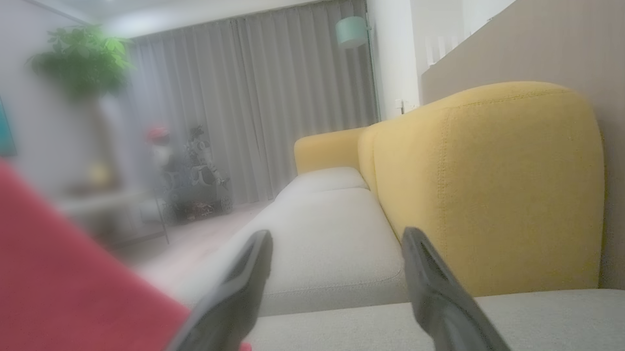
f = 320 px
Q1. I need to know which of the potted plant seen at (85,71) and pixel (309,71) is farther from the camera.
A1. Pixel (309,71)

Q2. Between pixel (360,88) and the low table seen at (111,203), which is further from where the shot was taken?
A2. Pixel (360,88)

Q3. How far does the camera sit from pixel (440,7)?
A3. 1.76 m

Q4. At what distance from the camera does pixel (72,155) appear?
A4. 3.14 m

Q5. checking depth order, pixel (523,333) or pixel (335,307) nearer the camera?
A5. Pixel (523,333)

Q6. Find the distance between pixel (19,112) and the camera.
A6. 2.71 m

